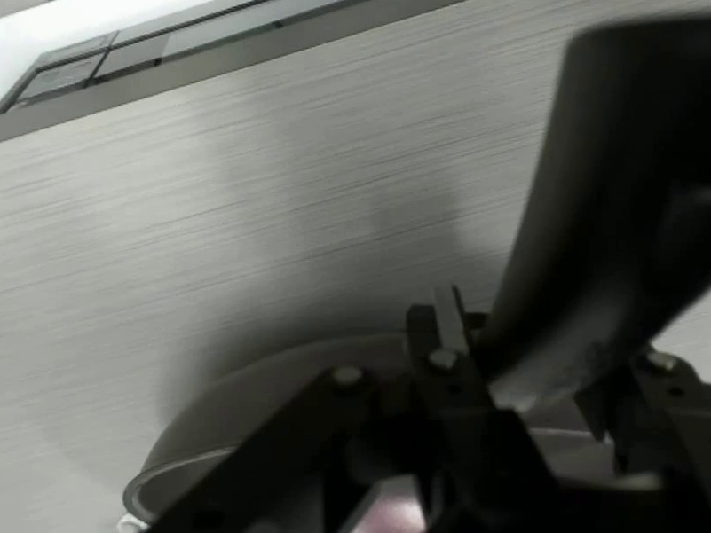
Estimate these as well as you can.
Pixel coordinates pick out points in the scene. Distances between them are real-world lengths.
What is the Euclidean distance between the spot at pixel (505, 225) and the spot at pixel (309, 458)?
269mm

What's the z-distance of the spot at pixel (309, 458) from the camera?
99mm

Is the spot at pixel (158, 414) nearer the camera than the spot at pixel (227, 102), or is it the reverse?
The spot at pixel (227, 102)

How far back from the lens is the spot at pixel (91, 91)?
316mm

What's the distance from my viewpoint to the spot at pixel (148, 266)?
353mm

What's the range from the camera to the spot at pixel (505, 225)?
348mm

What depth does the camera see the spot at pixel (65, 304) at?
366mm

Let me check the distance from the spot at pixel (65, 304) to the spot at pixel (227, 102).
154mm

